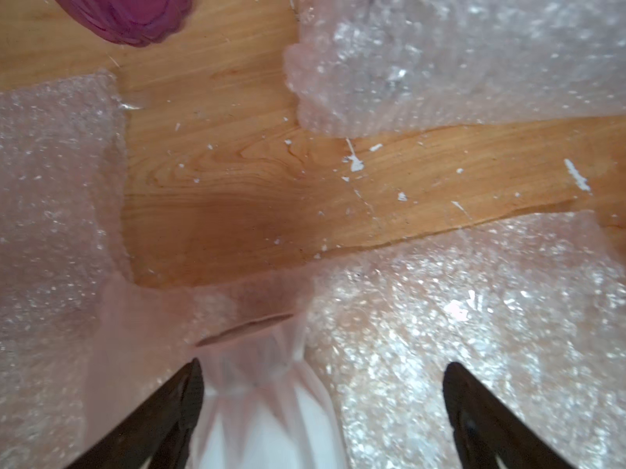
**Question:** Aligning with the bubble wrap located at (35, 160). Lateral correction? Vertical correction in centimetres? Return JSON. Count right and up as positive.
**Answer:** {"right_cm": -23.2, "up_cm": 3.7}

**Question:** Robot, how far forward along the gripper's axis is the bubble wrap located at (35, 160) from your fingertips in centimetres? Return JSON.
**Answer:** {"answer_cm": 14.9}

